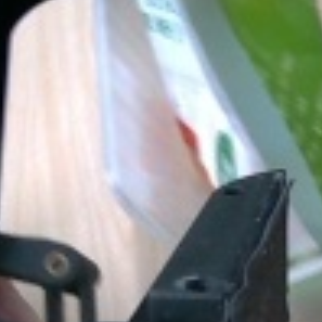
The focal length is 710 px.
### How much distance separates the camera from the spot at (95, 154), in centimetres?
Looks like 37.3 centimeters.

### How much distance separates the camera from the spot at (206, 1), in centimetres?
Looks like 19.6 centimeters.

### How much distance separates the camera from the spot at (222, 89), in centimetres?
Looks like 20.8 centimeters.

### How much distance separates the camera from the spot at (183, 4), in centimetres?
Looks like 19.6 centimeters.

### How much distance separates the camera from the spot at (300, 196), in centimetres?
Looks like 21.3 centimeters.

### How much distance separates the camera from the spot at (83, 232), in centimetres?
Looks like 34.4 centimeters.

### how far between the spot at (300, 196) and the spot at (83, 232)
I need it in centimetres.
The distance is about 15.3 centimeters.

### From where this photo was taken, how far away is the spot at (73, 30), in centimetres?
That's 44.9 centimeters.

